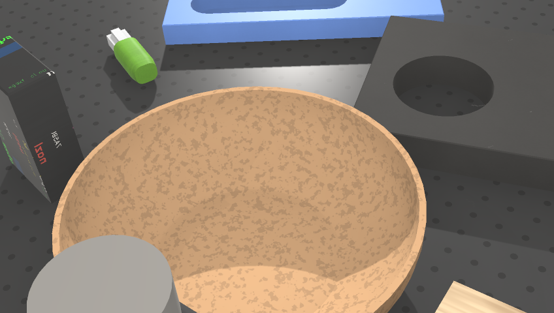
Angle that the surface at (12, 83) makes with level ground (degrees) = 0
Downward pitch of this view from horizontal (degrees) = 43
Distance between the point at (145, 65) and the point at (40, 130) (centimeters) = 9.6
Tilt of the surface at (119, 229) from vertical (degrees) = 57
